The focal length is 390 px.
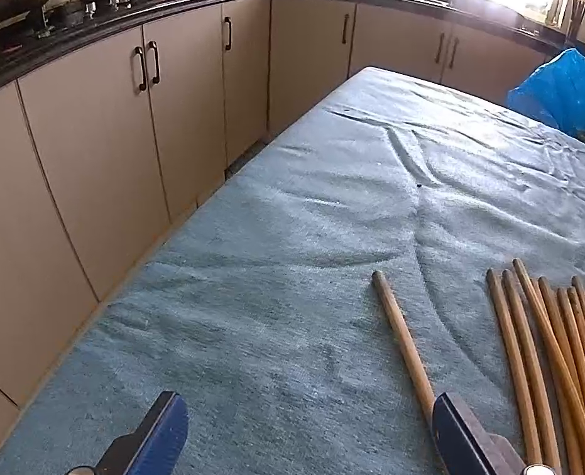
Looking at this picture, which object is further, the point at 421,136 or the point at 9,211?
the point at 9,211

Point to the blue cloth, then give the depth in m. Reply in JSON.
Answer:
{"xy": [289, 262], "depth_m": 0.234}

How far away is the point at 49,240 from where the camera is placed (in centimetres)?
79.7

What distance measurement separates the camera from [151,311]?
0.20 meters

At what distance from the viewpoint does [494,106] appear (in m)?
0.52

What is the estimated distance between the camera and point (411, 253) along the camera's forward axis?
0.25 meters

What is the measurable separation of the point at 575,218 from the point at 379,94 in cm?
29.0

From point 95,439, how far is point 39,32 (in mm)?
1018

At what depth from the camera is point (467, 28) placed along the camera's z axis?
1179 mm

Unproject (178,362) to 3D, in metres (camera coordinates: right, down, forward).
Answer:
(-0.058, 0.061, 0.180)

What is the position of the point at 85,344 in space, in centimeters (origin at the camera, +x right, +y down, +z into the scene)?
(-11.4, 5.4, 18.2)

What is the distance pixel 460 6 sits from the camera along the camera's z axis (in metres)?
1.26

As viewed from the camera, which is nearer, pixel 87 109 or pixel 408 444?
pixel 408 444

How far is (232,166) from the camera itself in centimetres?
165.2

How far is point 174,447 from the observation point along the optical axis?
9.5 centimetres

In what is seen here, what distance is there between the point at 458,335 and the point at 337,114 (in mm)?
291

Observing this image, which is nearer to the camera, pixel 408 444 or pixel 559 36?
pixel 408 444

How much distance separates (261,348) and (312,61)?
1.56 metres
